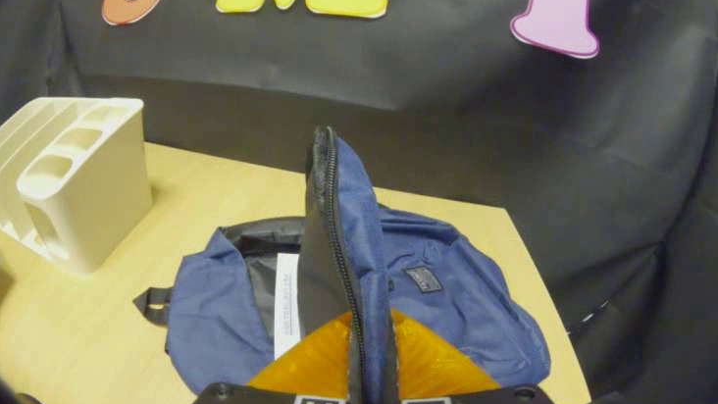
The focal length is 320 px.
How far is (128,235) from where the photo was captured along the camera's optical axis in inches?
15.61

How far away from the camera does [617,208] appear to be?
0.50 m

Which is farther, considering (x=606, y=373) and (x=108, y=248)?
(x=606, y=373)

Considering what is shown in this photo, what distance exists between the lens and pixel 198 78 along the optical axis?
57.7cm

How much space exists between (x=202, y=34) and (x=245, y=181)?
37.0 cm

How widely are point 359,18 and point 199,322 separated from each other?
549 millimetres

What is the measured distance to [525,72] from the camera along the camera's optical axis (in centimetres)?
44.1

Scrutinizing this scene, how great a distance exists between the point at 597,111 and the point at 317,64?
511mm

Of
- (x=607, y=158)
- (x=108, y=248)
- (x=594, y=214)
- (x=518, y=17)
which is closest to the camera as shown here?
(x=108, y=248)

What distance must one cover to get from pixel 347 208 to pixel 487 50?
1.474 feet

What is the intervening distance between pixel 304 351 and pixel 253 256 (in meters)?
0.32

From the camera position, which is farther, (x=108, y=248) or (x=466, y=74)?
(x=466, y=74)

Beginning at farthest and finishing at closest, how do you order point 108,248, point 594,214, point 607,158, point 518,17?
point 594,214, point 607,158, point 518,17, point 108,248

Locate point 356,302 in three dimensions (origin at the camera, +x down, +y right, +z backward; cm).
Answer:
(4.9, -0.1, -13.5)

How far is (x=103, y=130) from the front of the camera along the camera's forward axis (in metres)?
0.33

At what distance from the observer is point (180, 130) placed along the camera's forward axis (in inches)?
25.89

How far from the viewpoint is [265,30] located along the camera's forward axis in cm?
51.0

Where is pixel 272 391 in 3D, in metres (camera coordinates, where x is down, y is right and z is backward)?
(0.059, -0.024, -0.071)

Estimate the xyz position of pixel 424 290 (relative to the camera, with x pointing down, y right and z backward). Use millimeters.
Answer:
(114, 74, -350)

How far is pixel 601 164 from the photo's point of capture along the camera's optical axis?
1.576 feet

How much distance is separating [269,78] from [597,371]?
3.613 feet

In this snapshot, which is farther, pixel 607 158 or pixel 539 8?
pixel 607 158

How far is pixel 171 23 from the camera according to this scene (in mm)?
520
